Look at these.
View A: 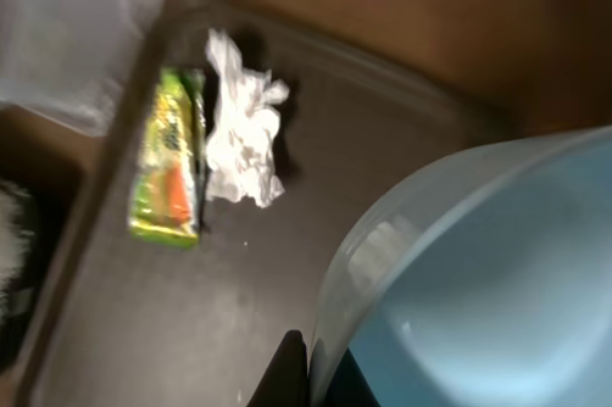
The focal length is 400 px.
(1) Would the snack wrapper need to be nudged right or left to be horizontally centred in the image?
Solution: right
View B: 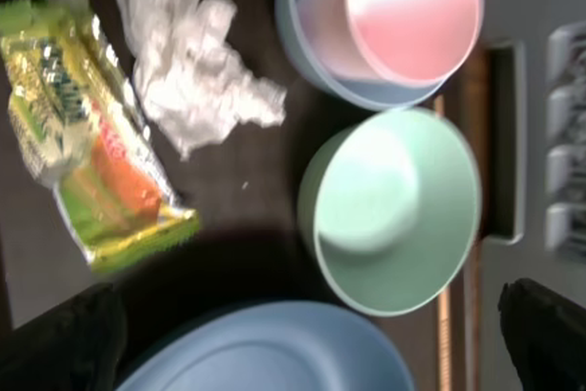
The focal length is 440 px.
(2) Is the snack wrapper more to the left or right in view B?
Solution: left
